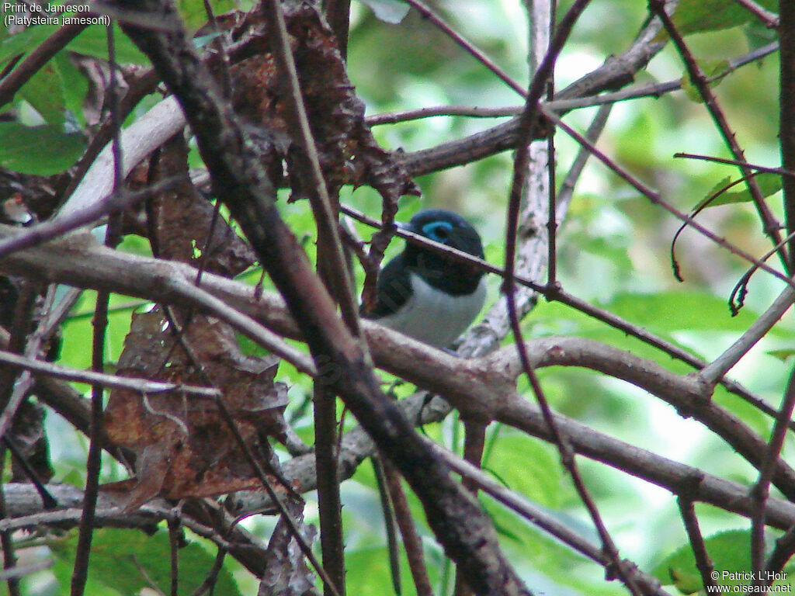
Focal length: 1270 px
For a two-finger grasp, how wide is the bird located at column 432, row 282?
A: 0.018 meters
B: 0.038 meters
B
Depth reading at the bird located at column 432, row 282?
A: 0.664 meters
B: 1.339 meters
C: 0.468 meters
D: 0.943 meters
C
